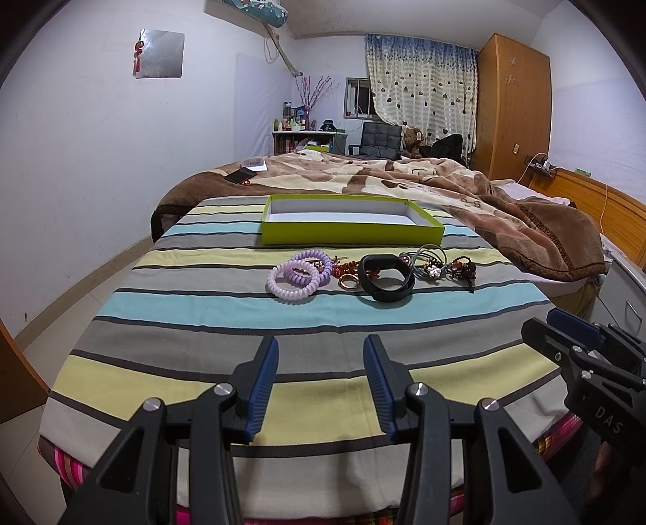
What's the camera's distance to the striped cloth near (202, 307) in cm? 22 cm
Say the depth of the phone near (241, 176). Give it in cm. 94 cm
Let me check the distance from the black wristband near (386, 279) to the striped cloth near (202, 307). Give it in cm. 20 cm
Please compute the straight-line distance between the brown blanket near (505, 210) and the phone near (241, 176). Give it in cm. 119 cm
